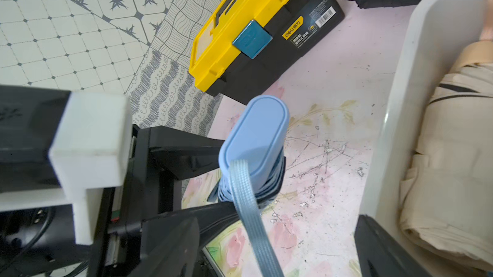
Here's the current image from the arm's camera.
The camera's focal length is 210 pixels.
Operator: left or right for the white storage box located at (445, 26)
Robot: Pretty sure it's right.
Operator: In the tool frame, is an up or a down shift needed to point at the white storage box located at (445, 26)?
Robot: Move the gripper up.
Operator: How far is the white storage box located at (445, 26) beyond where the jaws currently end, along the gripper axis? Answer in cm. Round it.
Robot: 13 cm from the fingertips.
